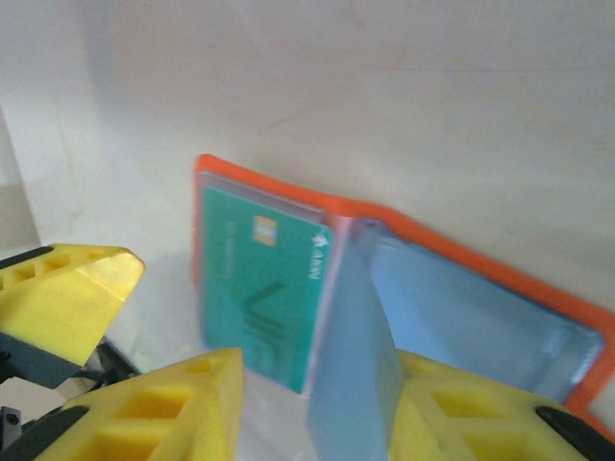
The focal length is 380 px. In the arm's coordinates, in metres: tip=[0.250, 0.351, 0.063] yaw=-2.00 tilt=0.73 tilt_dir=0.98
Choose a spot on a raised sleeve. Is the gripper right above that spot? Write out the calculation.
Raised sleeve: at (351, 336)
Going straight down, the gripper lands at: (395, 300)
Offset right in the image: about -0.016 m
Offset up in the image: about -0.020 m
Image right, in the arm's axes = (cos(yaw), sin(yaw)) = (cos(-2.00), sin(-2.00)) = (-0.416, -0.909)
Image up, in the arm's axes = (-sin(yaw), cos(yaw)) = (0.909, -0.416)
Move = offset right * image right + offset up * image up = -0.016 * (-0.416, -0.909) + (-0.020) * (0.909, -0.416) = (-0.012, 0.023) m
New position = tip + move = (0.250, 0.351) + (-0.012, 0.023) = (0.238, 0.374) m
Distance to move = sqrt((-0.012)^2 + 0.023^2) = 0.026 m
Lined up (within 0.02 m)? 0.026 >= 0.02, so no
